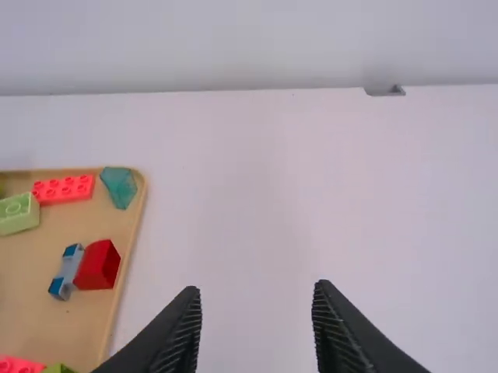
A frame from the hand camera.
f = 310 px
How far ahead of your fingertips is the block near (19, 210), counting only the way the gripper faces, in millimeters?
192 mm forward.

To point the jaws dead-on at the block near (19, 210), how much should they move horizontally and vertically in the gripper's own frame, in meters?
It's 0.237 m left and 0.079 m down in the gripper's frame.

